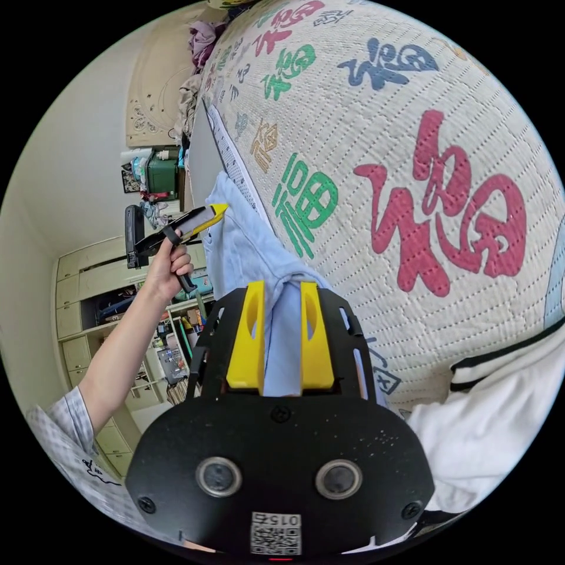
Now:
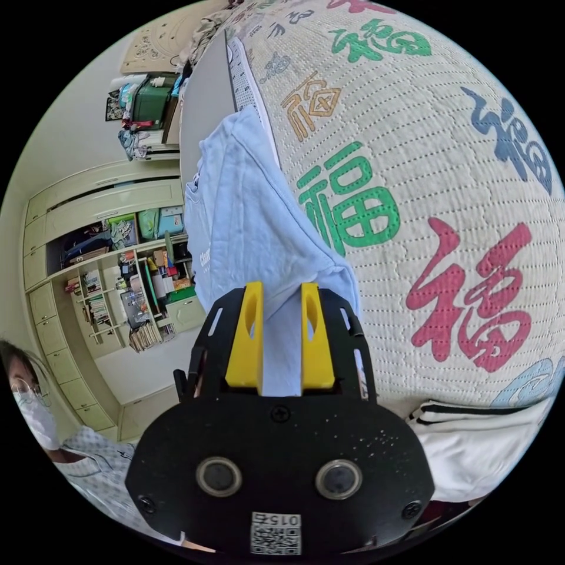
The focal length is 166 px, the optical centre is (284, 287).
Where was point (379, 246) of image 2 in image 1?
[333, 216]
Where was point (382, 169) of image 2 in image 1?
[311, 161]
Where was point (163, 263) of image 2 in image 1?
[197, 321]
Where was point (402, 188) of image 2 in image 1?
[328, 164]
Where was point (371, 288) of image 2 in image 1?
[342, 255]
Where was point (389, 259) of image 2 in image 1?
[343, 220]
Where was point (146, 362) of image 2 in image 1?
hidden
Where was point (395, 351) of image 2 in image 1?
[390, 309]
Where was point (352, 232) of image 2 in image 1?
[311, 217]
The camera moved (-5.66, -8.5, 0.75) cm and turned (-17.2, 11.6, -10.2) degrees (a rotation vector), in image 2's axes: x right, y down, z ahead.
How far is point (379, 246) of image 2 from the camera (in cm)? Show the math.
Match in image 1: (333, 216)
Lens distortion: too large to triangulate
Depth by eye ≈ 15.1 cm
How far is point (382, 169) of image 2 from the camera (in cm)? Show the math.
Match in image 1: (311, 161)
Lens distortion: too large to triangulate
Depth by eye ≈ 11.8 cm
